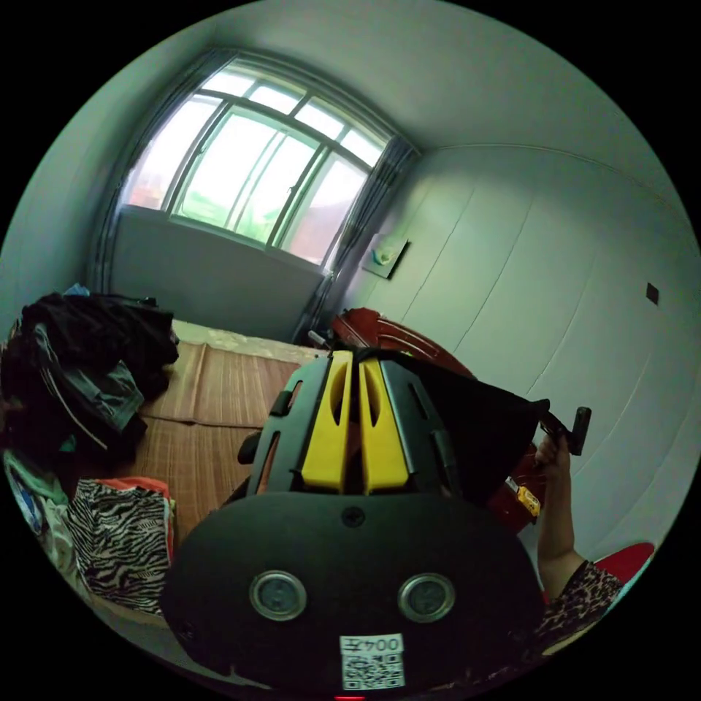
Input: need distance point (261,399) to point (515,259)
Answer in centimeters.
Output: 206.6 cm.
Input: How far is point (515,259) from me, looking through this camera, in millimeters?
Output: 1164 mm.
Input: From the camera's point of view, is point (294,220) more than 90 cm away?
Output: Yes.
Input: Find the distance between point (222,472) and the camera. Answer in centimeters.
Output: 69.5 cm.
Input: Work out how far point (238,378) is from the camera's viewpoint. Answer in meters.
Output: 1.246 m.
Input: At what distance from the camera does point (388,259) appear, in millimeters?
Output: 2165 mm.
